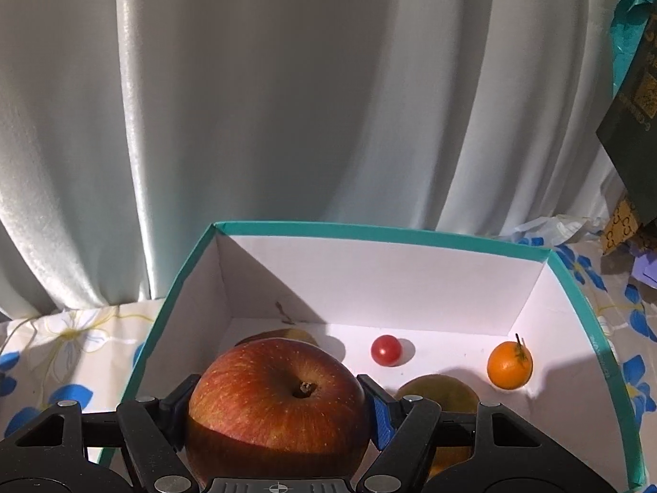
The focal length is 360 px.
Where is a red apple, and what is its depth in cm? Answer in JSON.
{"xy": [276, 405], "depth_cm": 9.8}
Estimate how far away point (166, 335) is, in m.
0.21
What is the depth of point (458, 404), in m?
0.20
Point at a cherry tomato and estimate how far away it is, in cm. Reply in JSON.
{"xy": [386, 350], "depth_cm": 28.0}
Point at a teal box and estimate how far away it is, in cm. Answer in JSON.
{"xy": [376, 231], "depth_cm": 25.3}
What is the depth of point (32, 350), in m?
0.32
